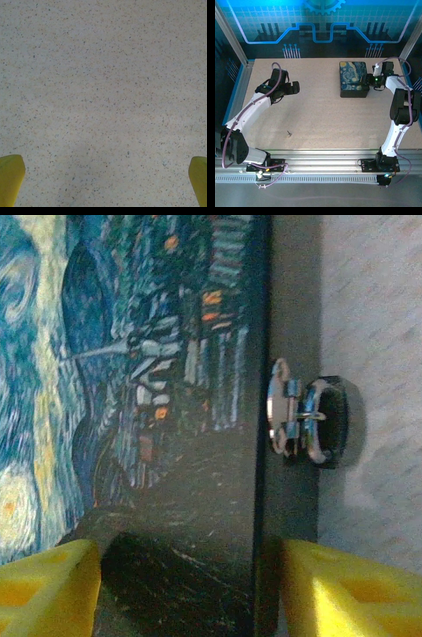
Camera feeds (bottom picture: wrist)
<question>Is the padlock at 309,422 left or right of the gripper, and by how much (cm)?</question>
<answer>3.7 centimeters to the right or so.</answer>
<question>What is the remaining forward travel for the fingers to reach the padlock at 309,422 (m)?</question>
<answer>About 0.026 meters along the axis.</answer>
